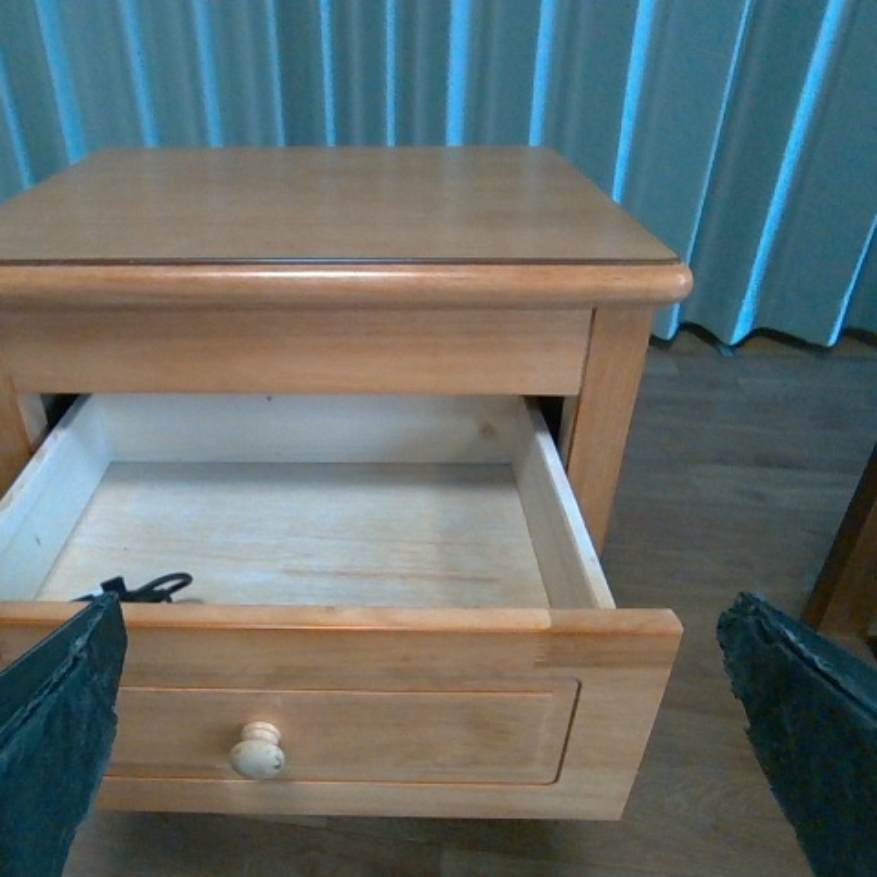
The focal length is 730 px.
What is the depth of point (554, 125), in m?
1.372
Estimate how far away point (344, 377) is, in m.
0.469
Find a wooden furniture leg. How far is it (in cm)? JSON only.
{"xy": [596, 415], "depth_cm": 48.0}
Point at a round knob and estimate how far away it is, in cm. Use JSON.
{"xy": [260, 759], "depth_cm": 32.8}
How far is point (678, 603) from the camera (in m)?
0.871
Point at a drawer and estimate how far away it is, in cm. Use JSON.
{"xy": [463, 693], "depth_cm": 32.7}
